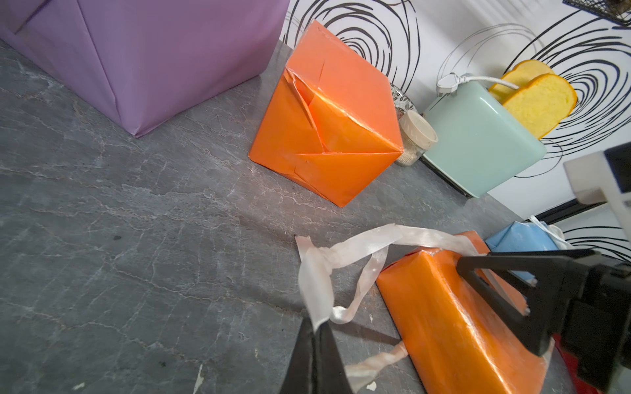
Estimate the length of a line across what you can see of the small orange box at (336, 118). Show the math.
Actual span ~ 13.6 cm
Edge pixels: (276, 87), (401, 153)
Span in pixels = sqrt((401 - 276)**2 + (153 - 87)**2) = 141 px
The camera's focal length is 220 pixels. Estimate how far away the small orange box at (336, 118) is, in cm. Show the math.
Distance = focal length * actual span / span in pixels = 220 * 13.6 / 141 = 21.2 cm
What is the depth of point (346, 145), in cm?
22.5
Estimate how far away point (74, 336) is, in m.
0.13
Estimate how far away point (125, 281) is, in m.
0.15
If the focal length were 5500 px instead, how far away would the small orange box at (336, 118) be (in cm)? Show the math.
Distance = focal length * actual span / span in pixels = 5500 * 13.6 / 141 = 530.5 cm
